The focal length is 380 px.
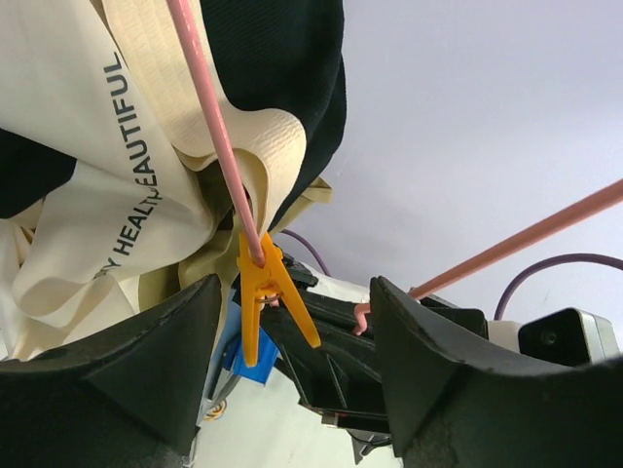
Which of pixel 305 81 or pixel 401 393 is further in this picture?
pixel 305 81

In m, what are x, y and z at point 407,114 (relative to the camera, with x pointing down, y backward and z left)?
(-0.208, -0.643, -0.165)

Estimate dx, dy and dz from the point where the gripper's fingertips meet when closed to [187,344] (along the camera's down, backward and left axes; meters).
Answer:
(0.014, 0.039, 0.030)

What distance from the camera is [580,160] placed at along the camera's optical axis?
0.588 metres

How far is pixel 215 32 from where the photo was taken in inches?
5.62

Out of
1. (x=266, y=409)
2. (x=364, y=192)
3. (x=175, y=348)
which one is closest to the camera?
(x=175, y=348)

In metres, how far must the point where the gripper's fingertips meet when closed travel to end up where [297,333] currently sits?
0.045

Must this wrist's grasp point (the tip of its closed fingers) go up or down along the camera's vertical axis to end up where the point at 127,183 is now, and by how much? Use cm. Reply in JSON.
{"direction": "up", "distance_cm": 3.7}

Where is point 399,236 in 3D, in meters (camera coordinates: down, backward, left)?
(-0.004, -0.738, -0.174)

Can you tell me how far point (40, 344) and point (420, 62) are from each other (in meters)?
0.623

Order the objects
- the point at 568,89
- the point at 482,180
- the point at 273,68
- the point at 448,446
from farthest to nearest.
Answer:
the point at 482,180
the point at 568,89
the point at 273,68
the point at 448,446

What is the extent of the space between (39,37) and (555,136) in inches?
26.56

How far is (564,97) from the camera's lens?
564 millimetres

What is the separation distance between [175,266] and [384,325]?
13.5 centimetres

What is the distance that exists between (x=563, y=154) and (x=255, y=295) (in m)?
0.633

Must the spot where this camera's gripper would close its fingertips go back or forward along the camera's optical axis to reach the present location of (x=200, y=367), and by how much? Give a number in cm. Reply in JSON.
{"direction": "back", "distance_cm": 2.7}

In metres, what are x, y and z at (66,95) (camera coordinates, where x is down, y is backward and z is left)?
(-0.039, -0.103, 0.066)

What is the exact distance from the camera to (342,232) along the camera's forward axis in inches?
30.40

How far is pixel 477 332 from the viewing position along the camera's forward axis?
20.8 cm

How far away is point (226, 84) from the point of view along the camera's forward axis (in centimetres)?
15.9

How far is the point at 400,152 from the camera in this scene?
0.672 m

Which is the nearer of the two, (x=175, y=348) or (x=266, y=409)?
(x=175, y=348)

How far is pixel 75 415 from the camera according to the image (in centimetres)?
5.9

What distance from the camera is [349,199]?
73.8cm

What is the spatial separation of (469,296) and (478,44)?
0.438 meters

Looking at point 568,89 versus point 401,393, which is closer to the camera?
point 401,393

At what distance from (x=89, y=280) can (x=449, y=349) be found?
139 mm
